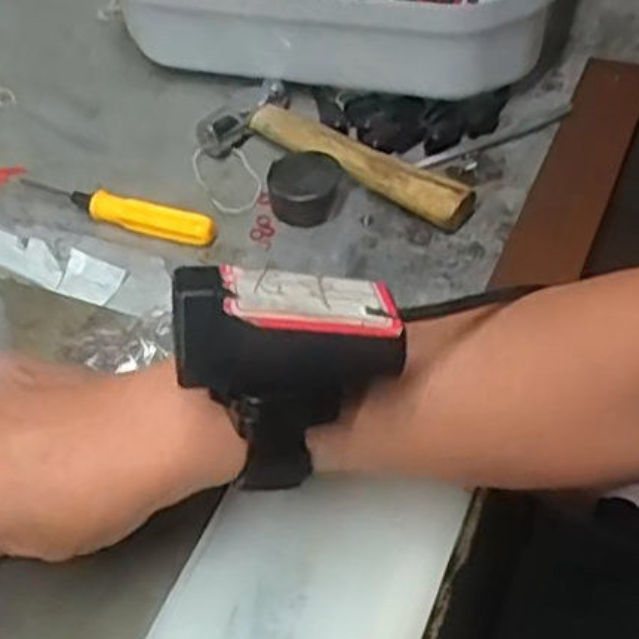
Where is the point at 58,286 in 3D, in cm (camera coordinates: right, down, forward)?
(-13.4, -1.6, 45.7)

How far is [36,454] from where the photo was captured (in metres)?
0.291

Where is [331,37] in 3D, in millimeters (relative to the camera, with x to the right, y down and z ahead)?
(6, -153, 506)

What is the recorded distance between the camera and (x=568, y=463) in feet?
0.988

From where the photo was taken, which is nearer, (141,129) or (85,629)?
(85,629)

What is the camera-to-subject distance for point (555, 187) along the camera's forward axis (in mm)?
478

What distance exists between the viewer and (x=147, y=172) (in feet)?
1.690

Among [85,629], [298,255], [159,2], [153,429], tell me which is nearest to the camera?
[153,429]

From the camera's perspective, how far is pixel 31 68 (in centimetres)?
59.1

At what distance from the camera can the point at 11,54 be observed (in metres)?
0.609

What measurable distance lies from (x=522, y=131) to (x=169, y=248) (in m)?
0.209

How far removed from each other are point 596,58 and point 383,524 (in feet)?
1.147

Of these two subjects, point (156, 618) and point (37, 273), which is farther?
point (37, 273)

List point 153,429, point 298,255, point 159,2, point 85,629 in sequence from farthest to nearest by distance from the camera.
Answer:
point 159,2 → point 298,255 → point 85,629 → point 153,429

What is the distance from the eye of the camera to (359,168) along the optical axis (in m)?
0.480

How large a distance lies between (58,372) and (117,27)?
0.347m

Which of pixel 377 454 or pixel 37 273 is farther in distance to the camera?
pixel 37 273

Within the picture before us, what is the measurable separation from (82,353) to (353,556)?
0.161 metres

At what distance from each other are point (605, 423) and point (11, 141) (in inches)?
15.78

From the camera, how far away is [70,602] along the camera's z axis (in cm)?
33.1

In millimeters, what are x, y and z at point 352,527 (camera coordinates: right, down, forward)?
(12, 79, 334)

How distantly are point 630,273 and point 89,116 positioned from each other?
0.368 metres

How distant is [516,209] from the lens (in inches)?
18.48
